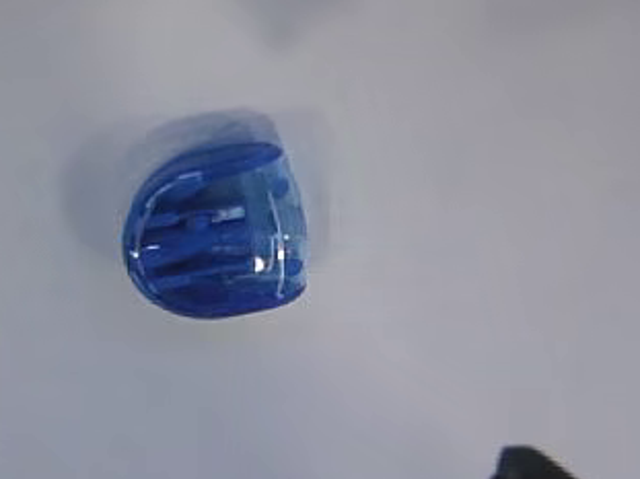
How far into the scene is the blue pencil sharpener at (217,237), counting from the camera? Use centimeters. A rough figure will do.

22 cm.

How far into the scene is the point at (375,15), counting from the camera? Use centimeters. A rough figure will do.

23 cm.

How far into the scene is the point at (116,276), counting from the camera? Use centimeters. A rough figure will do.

24 cm.

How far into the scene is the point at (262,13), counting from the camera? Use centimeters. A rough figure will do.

22 cm.

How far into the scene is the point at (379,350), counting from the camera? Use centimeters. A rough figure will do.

25 cm.

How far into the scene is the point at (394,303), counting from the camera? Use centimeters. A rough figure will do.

25 cm.

